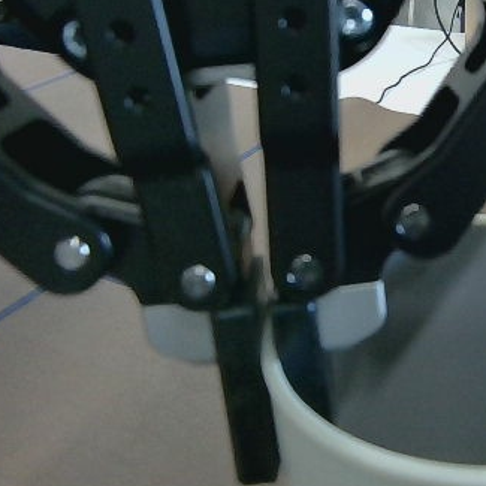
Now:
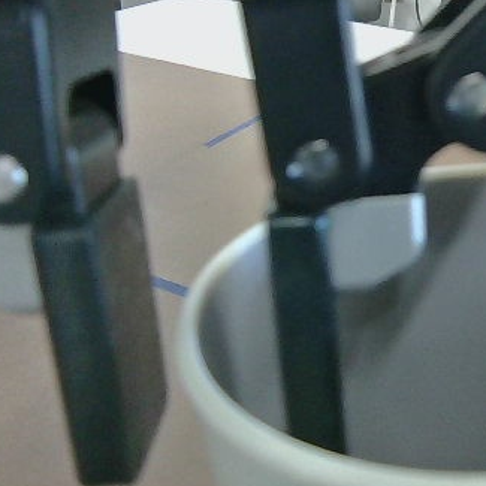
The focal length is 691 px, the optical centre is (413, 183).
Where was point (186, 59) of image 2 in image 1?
hidden
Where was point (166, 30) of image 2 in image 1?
hidden
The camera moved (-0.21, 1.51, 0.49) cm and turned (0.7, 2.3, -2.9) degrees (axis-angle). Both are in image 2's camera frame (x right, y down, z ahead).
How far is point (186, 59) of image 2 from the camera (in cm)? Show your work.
Same point in image 1: hidden, so can't triangulate
Depth ≈ 124.9 cm
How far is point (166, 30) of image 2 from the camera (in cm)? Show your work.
Same point in image 1: hidden, so can't triangulate
Depth ≈ 139.2 cm
